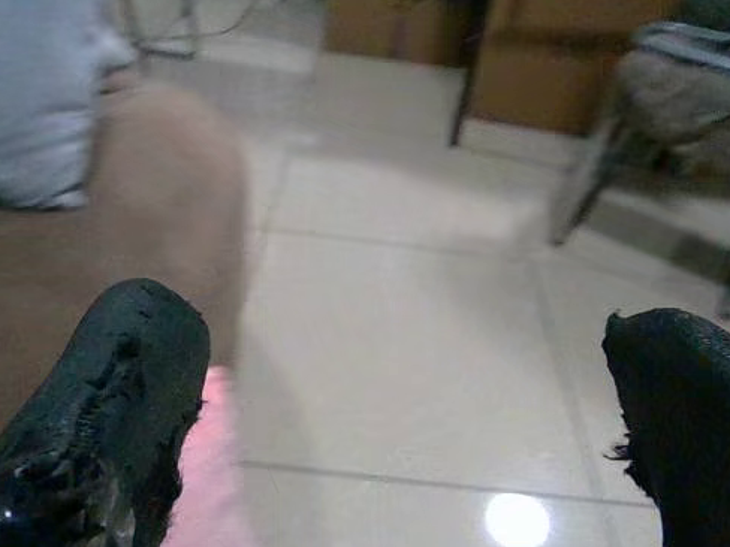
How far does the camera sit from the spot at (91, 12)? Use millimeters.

Approximately 514 millimeters.

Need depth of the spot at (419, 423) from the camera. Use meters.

Close to 0.909 meters.

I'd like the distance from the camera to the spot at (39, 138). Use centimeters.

About 49.8 centimeters from the camera.

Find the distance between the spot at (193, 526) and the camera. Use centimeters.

Approximately 43.8 centimeters.

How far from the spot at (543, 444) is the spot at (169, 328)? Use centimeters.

Somewhere around 90.5 centimeters.

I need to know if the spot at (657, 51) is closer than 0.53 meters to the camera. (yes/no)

No

